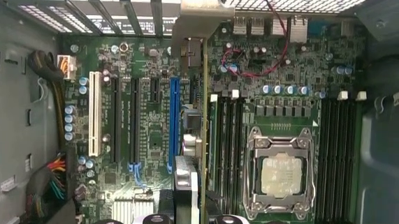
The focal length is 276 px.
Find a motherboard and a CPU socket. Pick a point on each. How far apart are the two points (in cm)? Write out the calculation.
Motherboard: pixel (147, 144), depth ≈ 29.3 cm
CPU socket: pixel (280, 176), depth ≈ 29.3 cm
Gap across the image ≈ 14.6 cm
Depth gap = 29.3 − 29.3 = 0.0 cm
Total distance = √(gap across the image² + depth gap²) = √(14.6² + 0.0²) = 14.6 cm
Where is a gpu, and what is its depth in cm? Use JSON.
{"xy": [188, 202], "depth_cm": 12.4}
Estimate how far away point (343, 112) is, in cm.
29.3
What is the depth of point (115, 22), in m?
0.240
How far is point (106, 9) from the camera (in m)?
0.201
